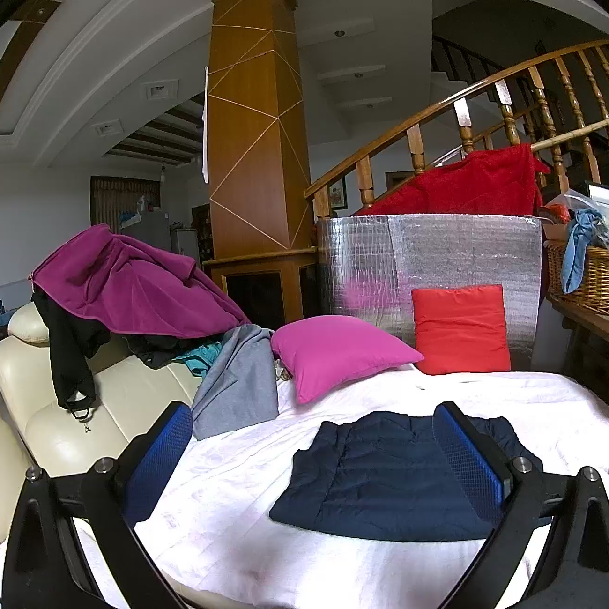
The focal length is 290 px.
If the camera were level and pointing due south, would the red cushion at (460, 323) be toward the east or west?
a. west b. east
a

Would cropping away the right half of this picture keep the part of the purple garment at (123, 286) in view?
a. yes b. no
a

